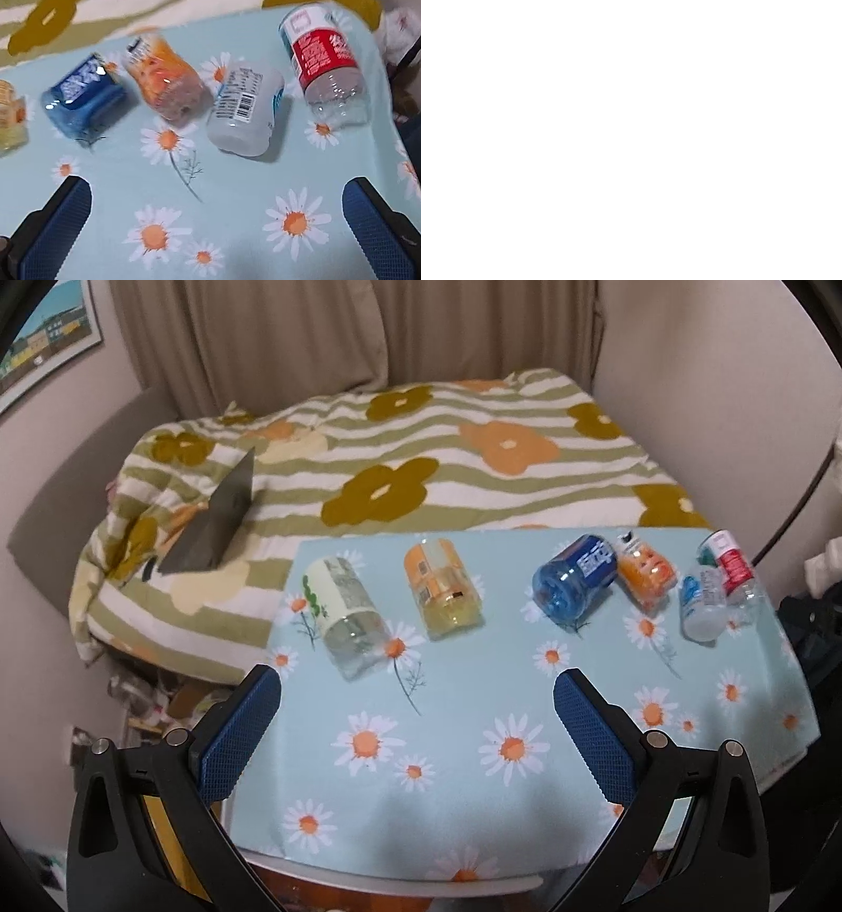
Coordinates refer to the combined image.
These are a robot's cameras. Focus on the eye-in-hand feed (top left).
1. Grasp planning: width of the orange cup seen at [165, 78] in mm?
I'd say 55mm.
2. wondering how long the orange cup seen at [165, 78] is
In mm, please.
Maybe 104mm.
